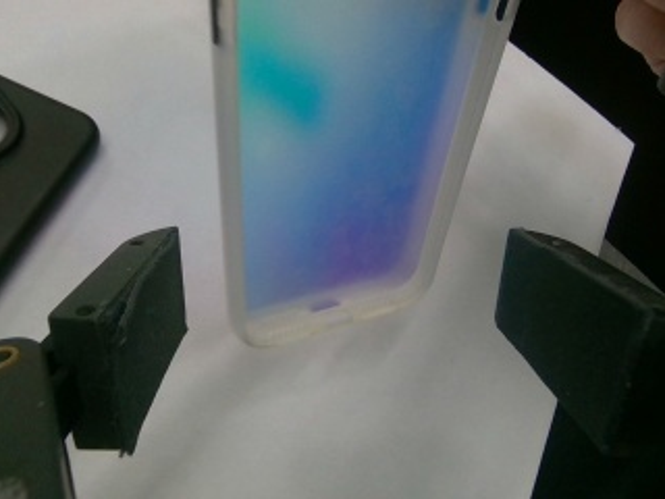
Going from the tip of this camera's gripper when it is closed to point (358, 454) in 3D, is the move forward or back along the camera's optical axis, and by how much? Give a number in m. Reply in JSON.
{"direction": "forward", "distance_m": 0.062}

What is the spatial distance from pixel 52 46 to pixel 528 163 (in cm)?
31.0

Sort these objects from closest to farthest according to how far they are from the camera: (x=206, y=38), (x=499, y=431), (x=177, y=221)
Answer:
(x=177, y=221) → (x=499, y=431) → (x=206, y=38)

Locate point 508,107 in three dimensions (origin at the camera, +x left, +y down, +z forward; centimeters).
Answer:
(-13.8, -11.3, 36.8)

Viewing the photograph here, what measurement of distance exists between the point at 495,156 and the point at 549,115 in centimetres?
10.6

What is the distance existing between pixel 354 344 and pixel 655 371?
139 mm

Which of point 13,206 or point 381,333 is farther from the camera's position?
point 381,333

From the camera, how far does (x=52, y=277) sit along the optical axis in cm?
15.6

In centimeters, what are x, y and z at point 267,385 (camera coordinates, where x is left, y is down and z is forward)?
(2.6, 5.3, 17.2)

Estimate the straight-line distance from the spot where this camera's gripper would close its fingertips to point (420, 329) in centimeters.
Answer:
11.8

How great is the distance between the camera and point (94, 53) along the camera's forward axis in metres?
0.215

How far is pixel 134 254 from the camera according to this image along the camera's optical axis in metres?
0.085

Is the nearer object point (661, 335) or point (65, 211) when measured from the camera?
point (661, 335)

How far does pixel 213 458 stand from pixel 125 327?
10.1 cm

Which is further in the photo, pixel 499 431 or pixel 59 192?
pixel 499 431

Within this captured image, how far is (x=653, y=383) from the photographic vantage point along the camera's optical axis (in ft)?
0.222

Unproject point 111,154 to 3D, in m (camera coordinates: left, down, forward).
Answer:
(0.099, -0.042, 0.192)

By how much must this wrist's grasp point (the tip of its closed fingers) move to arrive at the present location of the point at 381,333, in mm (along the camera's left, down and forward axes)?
(-21, 32, 95)

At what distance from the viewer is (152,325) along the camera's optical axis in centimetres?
8.2

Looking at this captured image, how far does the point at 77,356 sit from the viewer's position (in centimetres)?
6.6

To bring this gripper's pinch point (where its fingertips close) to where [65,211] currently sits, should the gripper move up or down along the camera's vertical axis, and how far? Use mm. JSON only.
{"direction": "up", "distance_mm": 22}

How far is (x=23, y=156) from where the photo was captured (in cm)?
16.2

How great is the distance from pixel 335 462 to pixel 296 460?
0.052ft

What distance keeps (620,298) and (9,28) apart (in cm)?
26.1

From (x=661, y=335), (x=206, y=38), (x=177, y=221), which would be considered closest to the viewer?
(x=661, y=335)

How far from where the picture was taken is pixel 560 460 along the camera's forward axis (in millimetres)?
222

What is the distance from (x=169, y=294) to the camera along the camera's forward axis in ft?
0.301
